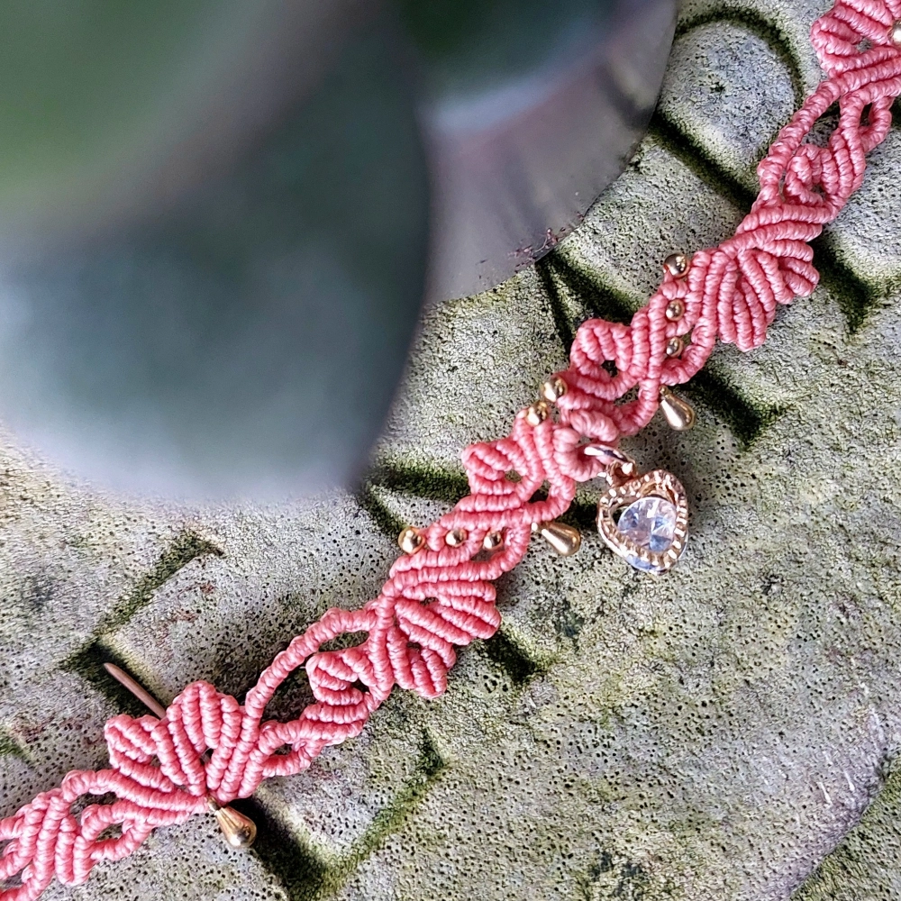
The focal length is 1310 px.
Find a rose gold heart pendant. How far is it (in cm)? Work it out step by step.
Pixel: (643, 517)
Edge pixels: (620, 451), (664, 571)
Size in the image = sqrt((664 - 620)^2 + (571 - 451)^2) = 128 px
Physical size ≈ 1.1 cm
Distance from the camera = focal length * physical size / size in the image = 1310 * 1.1 / 128 = 11.3 cm
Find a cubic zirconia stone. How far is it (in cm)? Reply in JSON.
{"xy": [649, 527], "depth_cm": 10.8}
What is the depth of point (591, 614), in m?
0.111
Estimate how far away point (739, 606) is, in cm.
11.0
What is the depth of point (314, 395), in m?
0.104
